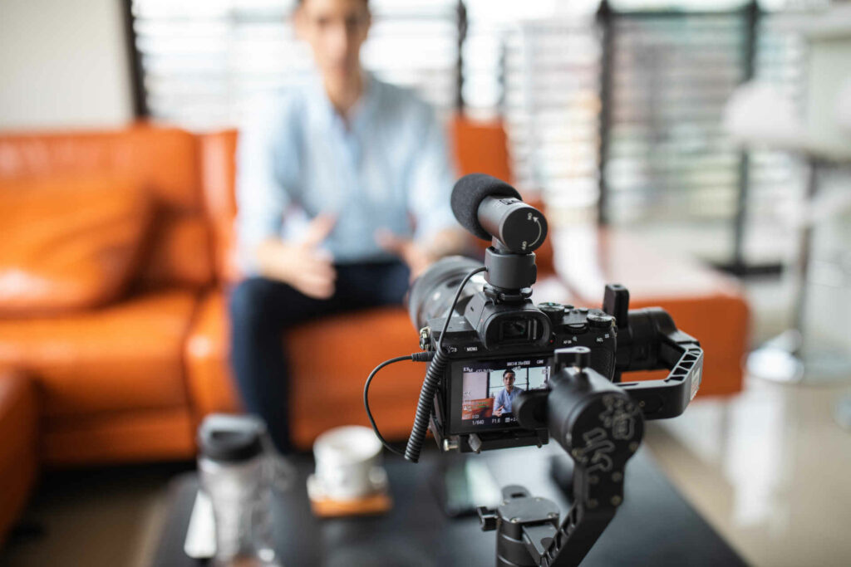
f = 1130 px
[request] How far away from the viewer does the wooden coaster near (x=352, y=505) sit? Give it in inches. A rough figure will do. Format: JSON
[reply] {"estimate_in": 56}
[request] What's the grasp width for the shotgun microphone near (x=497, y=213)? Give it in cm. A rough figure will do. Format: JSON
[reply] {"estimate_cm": 4}
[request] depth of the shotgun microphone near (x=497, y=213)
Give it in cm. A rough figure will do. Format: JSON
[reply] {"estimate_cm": 83}
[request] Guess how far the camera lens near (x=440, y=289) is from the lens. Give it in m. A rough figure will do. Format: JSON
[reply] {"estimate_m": 0.93}
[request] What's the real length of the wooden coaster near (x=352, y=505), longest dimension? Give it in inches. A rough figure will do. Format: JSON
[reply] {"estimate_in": 4}
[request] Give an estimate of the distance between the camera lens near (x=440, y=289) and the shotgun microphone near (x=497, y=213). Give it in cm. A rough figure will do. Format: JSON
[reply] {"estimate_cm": 12}
